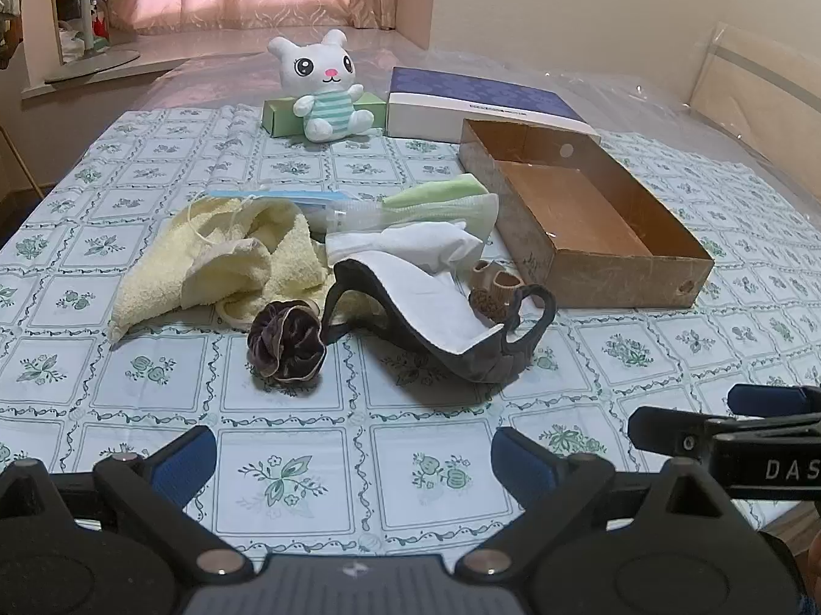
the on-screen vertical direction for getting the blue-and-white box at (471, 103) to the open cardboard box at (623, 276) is down
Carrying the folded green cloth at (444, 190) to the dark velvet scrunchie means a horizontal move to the left in the frame.
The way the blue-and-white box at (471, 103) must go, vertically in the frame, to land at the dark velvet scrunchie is down.
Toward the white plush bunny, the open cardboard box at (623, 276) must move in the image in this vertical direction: up.
